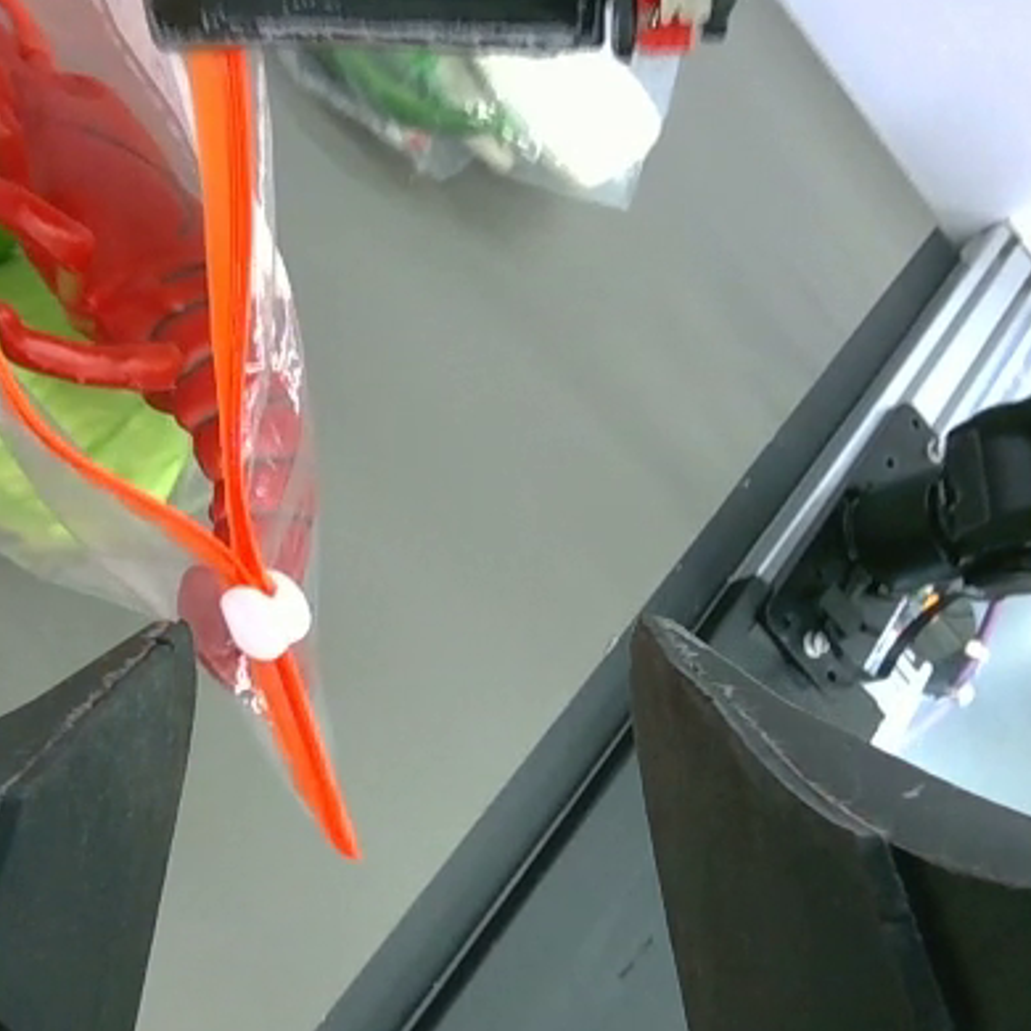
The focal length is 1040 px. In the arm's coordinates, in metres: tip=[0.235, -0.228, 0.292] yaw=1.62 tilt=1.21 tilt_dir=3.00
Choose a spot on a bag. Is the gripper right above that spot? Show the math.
Bag: pixel (567, 125)
Spot straight below the gripper: (99, 755)
Offset right in the image ≈ 0.173 m
Offset up in the image ≈ 0.282 m
Image right, in the arm's axes = (cos(yaw), sin(yaw)) = (cos(1.62), sin(1.62)) = (-0.049, 0.999)
Image up, in the arm's axes = (-sin(yaw), cos(yaw)) = (-0.999, -0.049)
Move = offset right × image right + offset up × image up = 0.173 × (-0.049, 0.999) + 0.282 × (-0.999, -0.049) = (-0.290, 0.159) m
Target = tip + move = (0.235, -0.228) + (-0.290, 0.159) = (-0.055, -0.069) m
Length of the move = √((-0.290)² + 0.159²) = 0.331 m
Lined up (within 0.02 m)? 0.331 ≥ 0.02, so no
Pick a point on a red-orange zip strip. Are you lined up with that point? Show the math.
Red-orange zip strip: pixel (226, 141)
Spot straight below the gripper: (99, 755)
Offset right in the image ≈ -0.024 m, ignoring height (the point only appears right of the landing spot because of the viewpoint)
Offset up in the image ≈ 0.094 m
Image right, in the arm's axes = (cos(yaw), sin(yaw)) = (cos(1.62), sin(1.62)) = (-0.049, 0.999)
Image up, in the arm's axes = (-sin(yaw), cos(yaw)) = (-0.999, -0.049)
Move = offset right × image right + offset up × image up = -0.024 × (-0.049, 0.999) + 0.094 × (-0.999, -0.049) = (-0.093, -0.029) m
Target = tip + move = (0.235, -0.228) + (-0.093, -0.029) = (0.142, -0.257) m
Length of the move = √((-0.093)² + (-0.029)²) = 0.097 m
Lined up (within 0.02 m)? 0.097 ≥ 0.02, so no
